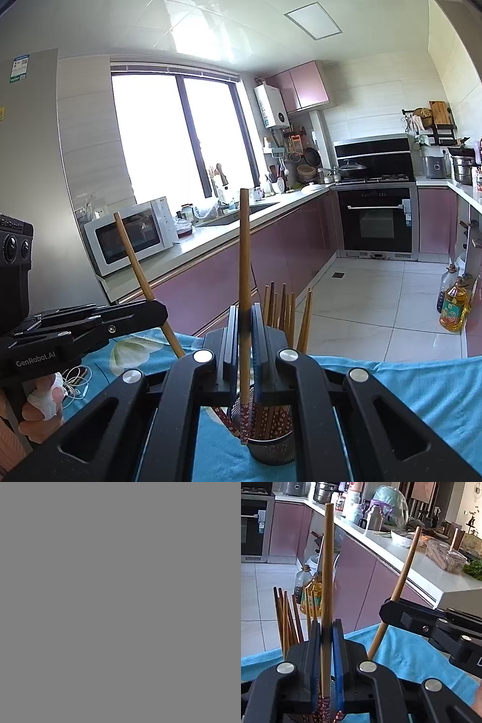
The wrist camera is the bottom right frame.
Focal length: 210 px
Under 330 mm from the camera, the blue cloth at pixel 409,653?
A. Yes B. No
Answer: B
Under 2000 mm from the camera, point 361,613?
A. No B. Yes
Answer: B
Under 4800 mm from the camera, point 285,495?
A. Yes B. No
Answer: A
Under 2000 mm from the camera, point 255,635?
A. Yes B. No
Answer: A
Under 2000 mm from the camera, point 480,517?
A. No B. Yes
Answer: A
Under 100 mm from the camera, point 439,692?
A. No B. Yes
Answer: B
